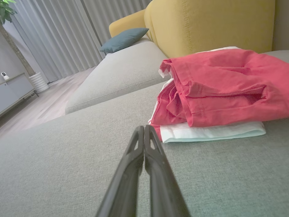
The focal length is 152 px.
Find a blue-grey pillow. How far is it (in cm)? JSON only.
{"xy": [124, 39], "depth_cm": 158.6}
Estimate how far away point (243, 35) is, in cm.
47.9
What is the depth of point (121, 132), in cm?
27.6
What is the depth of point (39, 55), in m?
3.579
